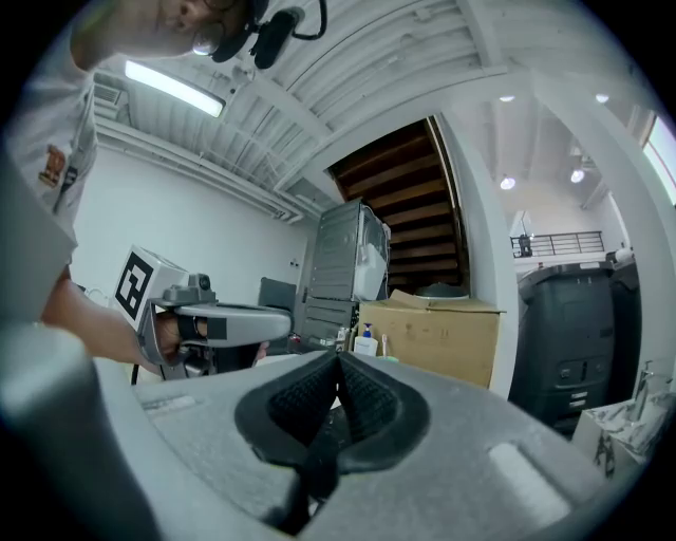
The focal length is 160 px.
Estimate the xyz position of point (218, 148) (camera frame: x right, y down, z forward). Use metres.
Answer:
(-1.774, -1.755, 1.652)

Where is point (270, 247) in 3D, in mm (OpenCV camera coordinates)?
(-1210, -365, 2664)

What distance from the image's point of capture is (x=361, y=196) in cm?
208.7

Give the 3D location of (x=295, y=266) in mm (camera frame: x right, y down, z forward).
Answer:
(-856, -32, 3003)

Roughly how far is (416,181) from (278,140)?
181.7 cm

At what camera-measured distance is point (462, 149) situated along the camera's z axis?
2.441 feet

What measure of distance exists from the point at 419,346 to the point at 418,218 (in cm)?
183.1

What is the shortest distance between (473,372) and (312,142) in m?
2.452

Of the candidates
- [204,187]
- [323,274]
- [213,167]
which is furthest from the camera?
[204,187]

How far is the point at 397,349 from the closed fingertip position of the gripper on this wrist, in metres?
0.541

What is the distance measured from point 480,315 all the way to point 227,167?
332.4cm

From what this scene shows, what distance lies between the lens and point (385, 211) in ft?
7.014

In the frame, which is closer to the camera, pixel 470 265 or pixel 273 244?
pixel 470 265

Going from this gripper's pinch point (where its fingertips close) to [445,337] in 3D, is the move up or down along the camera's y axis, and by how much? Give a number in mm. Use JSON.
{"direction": "down", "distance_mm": 170}

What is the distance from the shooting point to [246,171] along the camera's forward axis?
7.098ft

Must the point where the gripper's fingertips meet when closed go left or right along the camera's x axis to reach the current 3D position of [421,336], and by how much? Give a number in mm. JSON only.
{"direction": "right", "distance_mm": 288}

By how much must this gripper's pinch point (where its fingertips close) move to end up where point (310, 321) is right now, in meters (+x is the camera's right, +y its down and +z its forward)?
(-0.241, 0.393, 1.176)

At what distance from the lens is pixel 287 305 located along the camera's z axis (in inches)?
101.98

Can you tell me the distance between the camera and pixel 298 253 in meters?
3.080

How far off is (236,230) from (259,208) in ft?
1.950

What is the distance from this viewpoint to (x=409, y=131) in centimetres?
134.8

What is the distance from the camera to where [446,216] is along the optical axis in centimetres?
172.4

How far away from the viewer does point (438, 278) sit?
2.504 metres

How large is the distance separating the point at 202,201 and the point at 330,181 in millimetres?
1940

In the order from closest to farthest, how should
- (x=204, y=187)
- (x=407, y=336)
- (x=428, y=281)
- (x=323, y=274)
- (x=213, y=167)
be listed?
(x=407, y=336) < (x=323, y=274) < (x=213, y=167) < (x=204, y=187) < (x=428, y=281)

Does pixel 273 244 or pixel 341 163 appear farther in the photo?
pixel 273 244
